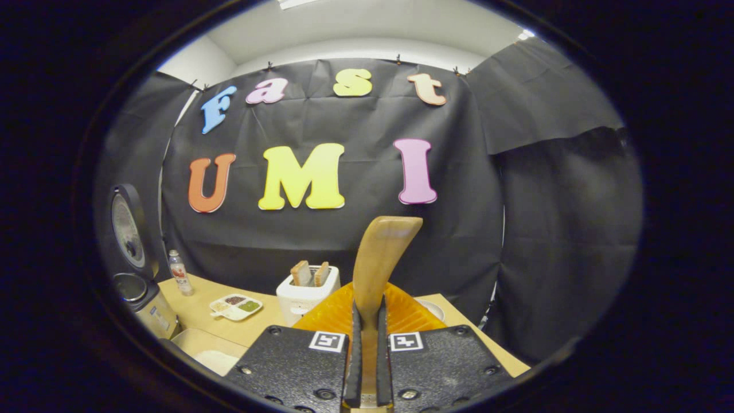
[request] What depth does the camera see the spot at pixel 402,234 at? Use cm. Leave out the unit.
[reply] 8.9
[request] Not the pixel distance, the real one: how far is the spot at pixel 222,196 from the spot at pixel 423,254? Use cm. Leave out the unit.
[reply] 97.4
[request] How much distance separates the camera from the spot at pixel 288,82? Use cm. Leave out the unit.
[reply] 74.1
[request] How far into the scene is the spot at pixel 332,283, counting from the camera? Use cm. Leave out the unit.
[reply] 42.1
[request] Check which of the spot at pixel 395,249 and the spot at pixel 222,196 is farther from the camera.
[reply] spot at pixel 222,196
